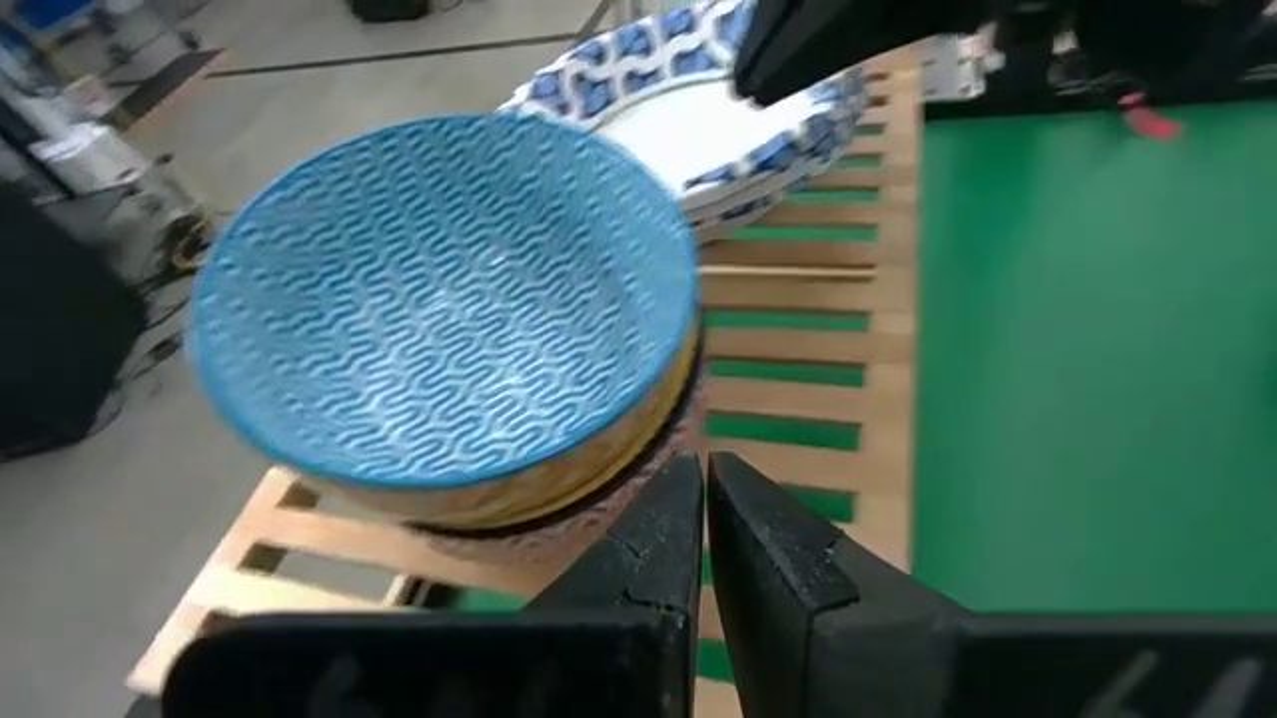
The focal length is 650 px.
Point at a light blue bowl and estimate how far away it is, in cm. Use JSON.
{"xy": [445, 298], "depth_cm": 19.8}
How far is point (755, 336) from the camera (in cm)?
26.1
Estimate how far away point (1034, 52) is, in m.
0.557
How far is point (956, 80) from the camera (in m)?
0.600
